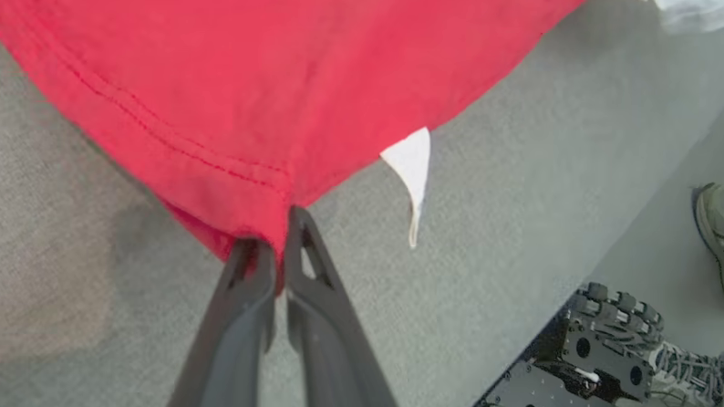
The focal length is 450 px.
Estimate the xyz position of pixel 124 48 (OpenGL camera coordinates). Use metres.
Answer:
(-0.098, 0.064, -0.171)

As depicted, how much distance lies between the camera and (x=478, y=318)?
27.4 centimetres

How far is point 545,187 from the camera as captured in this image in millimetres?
308

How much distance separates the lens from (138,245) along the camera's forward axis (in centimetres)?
18.0

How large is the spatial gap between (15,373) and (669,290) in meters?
1.17

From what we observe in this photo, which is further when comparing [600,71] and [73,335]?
[600,71]

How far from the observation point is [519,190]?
296 mm

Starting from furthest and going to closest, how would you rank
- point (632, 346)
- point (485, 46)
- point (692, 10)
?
point (632, 346) > point (692, 10) > point (485, 46)

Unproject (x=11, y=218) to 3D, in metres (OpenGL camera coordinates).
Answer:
(-0.138, -0.006, -0.158)

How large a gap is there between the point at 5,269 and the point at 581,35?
0.38 metres

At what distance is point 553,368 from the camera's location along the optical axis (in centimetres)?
61.4

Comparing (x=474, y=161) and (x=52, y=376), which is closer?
(x=52, y=376)

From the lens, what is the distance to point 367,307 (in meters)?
0.24

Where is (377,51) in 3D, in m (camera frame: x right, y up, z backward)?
(0.007, 0.070, -0.207)

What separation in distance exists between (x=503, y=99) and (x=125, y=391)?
26.3 centimetres

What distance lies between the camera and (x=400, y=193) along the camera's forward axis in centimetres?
24.8

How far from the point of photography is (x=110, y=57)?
6.58 inches

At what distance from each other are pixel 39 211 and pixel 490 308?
24.2 cm

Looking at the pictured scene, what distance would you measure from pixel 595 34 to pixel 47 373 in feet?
1.32

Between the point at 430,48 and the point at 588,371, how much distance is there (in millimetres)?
541

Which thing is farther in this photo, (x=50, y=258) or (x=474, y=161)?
(x=474, y=161)

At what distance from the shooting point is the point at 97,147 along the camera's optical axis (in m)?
0.17

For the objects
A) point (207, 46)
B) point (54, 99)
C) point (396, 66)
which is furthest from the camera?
point (396, 66)
